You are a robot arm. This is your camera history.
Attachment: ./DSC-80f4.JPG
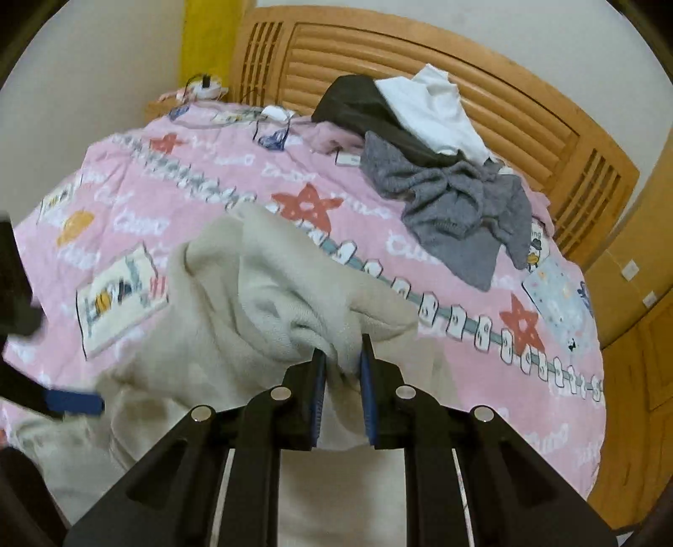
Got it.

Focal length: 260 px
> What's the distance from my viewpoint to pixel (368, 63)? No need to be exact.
26 inches
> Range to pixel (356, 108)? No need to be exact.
22 inches
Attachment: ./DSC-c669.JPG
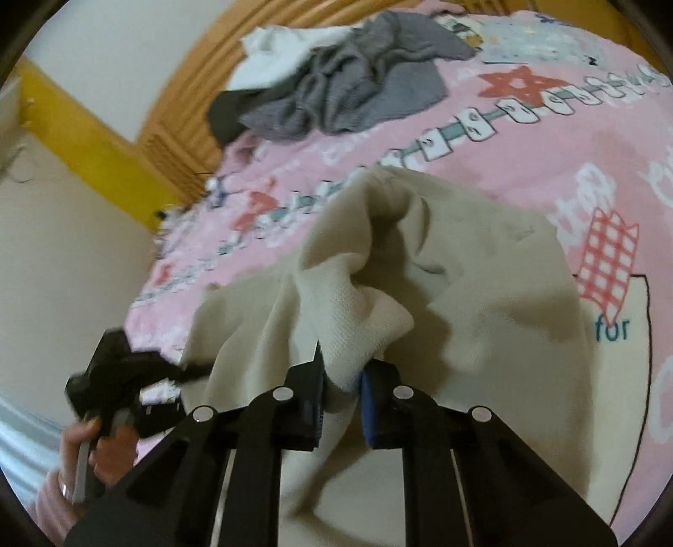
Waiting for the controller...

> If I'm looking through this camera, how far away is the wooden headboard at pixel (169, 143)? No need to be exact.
35 inches
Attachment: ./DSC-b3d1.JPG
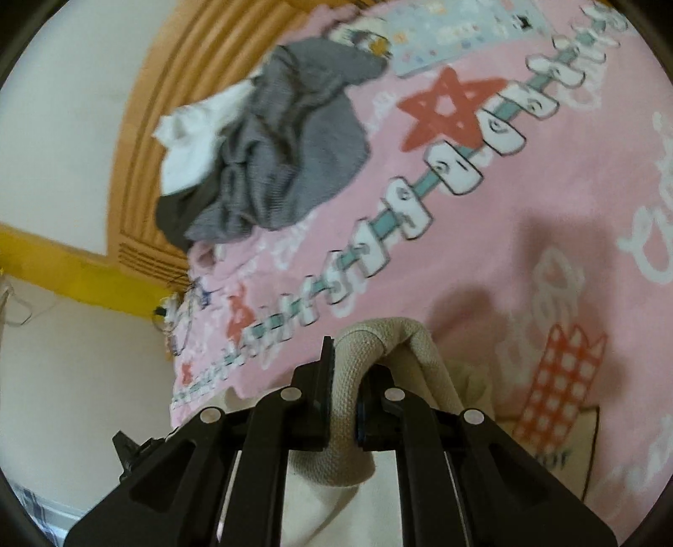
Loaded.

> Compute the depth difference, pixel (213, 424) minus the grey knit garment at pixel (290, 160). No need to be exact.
-12 inches
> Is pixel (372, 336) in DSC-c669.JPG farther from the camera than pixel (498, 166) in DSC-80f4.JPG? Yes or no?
no
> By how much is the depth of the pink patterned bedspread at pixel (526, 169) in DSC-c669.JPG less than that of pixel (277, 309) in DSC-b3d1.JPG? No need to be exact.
9 inches
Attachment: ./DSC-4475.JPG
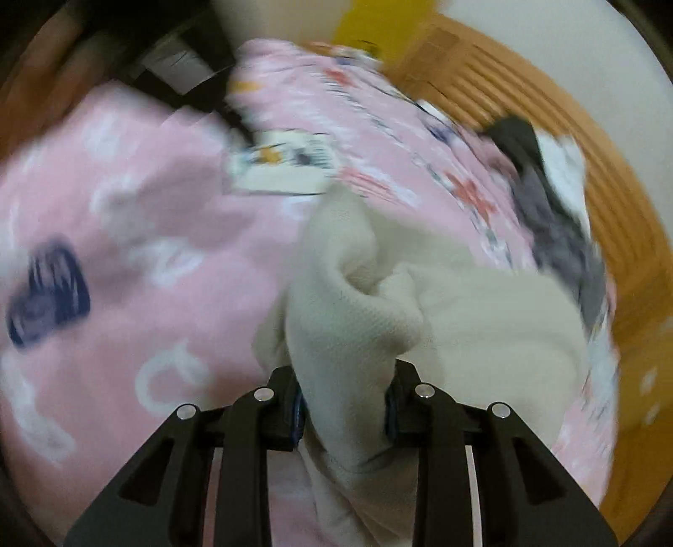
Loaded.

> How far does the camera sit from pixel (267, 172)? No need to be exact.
11 inches
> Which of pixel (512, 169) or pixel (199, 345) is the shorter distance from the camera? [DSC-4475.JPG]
pixel (199, 345)
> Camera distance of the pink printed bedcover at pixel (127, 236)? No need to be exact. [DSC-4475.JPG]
6 inches
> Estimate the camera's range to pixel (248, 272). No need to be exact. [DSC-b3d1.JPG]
20 inches
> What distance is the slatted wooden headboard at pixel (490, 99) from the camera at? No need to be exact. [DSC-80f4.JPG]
22 inches
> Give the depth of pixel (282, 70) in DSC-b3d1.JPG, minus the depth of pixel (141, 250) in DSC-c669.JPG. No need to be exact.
-41 inches
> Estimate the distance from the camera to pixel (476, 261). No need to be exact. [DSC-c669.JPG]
6 inches
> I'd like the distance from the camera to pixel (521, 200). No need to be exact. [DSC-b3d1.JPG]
6 inches
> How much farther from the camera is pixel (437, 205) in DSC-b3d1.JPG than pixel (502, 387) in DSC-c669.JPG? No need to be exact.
4 inches
